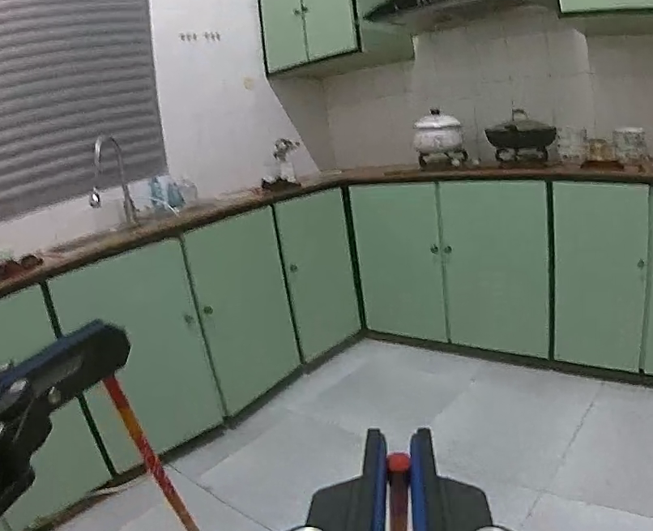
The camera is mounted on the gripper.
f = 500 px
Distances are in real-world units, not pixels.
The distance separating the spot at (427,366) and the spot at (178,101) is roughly 166 cm.
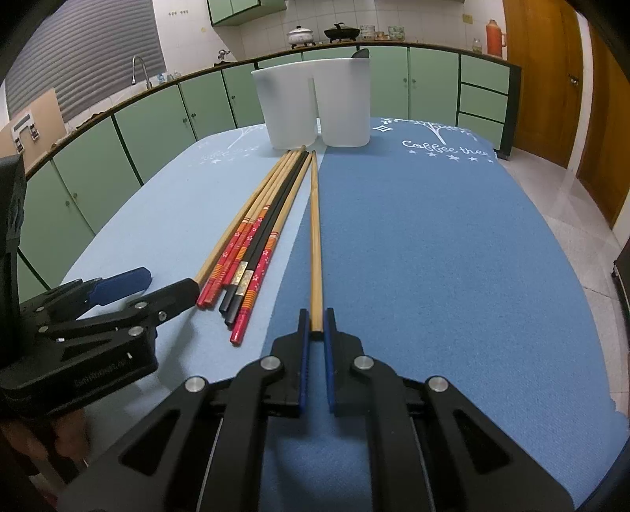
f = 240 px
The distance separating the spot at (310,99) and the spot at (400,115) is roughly 166 cm.
